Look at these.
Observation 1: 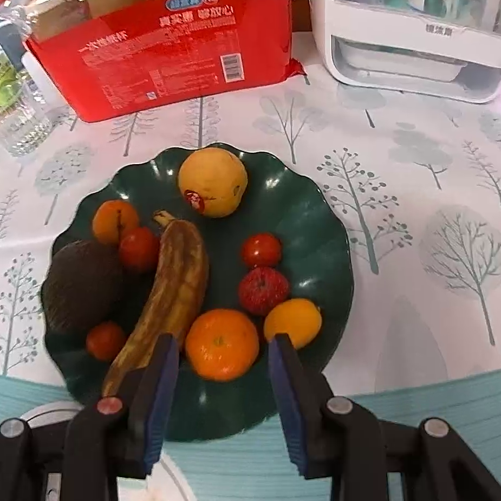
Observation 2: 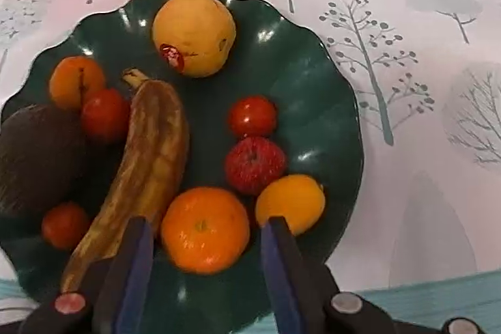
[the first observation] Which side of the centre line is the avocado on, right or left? Left
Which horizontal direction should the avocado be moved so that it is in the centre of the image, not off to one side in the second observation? Right
